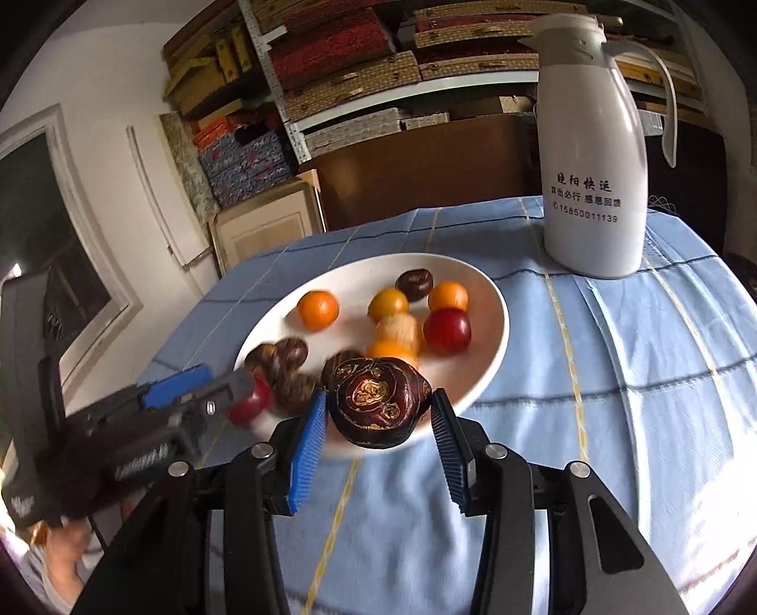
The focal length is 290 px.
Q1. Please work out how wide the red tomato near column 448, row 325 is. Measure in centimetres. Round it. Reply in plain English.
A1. Something like 4 centimeters.

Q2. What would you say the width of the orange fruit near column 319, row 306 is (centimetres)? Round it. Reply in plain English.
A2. 4 centimeters, roughly.

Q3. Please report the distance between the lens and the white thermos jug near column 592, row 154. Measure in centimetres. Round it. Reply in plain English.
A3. It's about 19 centimeters away.

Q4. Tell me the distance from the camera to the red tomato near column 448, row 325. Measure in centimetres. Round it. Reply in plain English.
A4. Its depth is about 22 centimeters.

